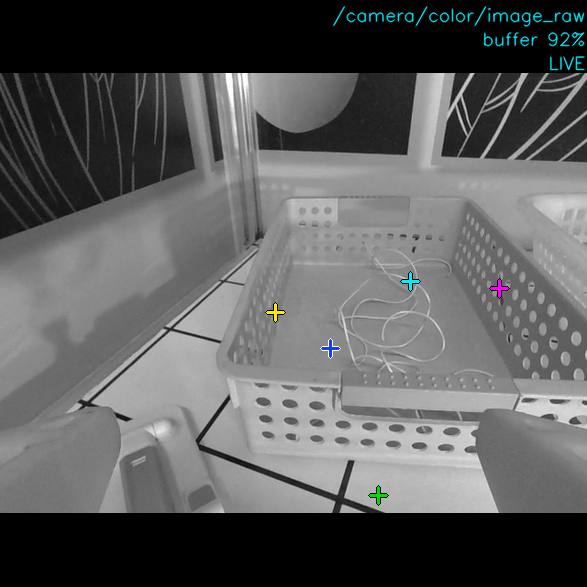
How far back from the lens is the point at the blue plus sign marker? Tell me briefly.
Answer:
Estimated at 310 millimeters.
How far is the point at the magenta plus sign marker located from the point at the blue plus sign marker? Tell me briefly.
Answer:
About 154 millimeters, straight-line.
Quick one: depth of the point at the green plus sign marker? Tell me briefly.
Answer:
206 millimeters, roughly.
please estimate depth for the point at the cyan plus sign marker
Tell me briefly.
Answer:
Close to 394 millimeters.
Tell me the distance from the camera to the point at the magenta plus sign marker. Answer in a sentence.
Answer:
I'd estimate 308 millimeters.
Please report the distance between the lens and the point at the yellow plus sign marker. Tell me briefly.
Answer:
Estimated at 335 millimeters.
